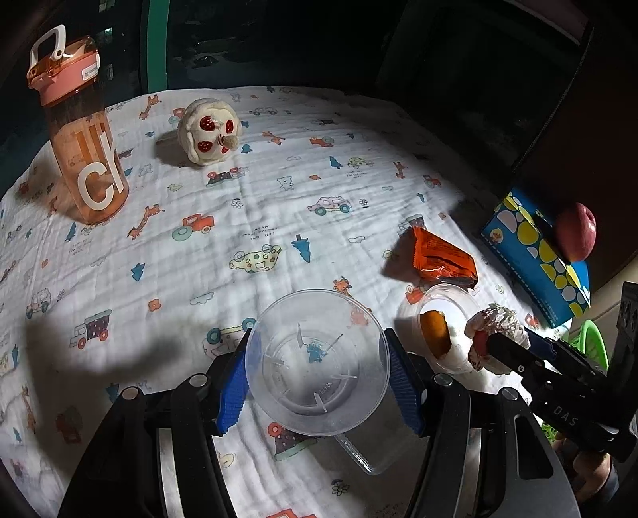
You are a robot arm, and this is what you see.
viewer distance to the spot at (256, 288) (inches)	8.1
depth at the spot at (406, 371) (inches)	3.3
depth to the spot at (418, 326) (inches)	8.1
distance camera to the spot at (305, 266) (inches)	9.0
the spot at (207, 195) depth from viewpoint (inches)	9.9
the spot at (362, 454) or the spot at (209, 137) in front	spot at (362, 454)
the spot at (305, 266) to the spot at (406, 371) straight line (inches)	6.3
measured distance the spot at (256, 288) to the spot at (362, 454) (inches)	6.5
